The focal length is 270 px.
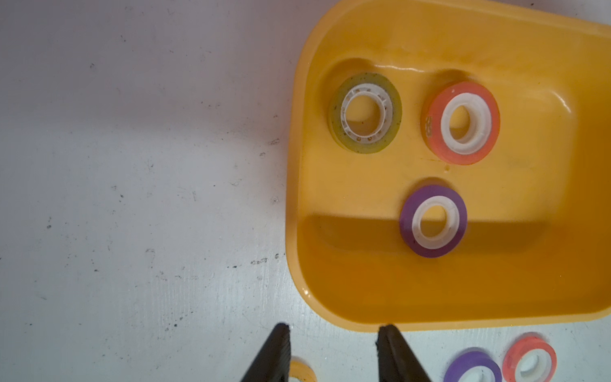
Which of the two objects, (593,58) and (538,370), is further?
(538,370)

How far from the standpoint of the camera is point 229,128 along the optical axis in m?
0.19

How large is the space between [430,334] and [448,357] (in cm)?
3.0

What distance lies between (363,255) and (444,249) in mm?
65

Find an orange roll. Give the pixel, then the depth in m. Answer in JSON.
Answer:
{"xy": [464, 122], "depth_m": 0.193}

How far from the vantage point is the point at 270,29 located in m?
0.18

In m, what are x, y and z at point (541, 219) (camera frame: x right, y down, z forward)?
(0.204, 0.023, 0.215)

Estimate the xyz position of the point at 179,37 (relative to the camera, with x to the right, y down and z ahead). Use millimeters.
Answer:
(-78, -90, 177)

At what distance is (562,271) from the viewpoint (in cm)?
18.6

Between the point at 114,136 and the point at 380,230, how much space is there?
0.19 metres

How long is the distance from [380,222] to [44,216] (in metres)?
0.22

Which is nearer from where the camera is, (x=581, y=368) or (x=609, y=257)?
(x=609, y=257)

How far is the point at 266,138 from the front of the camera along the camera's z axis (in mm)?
190

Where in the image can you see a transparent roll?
[365,118]

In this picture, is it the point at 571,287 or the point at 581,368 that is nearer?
the point at 571,287

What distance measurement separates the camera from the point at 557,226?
0.21m

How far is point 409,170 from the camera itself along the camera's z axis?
19.9cm

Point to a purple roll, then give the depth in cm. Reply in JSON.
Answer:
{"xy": [433, 221], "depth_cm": 20.7}

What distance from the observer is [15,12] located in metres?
0.17

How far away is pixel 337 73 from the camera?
0.604 ft
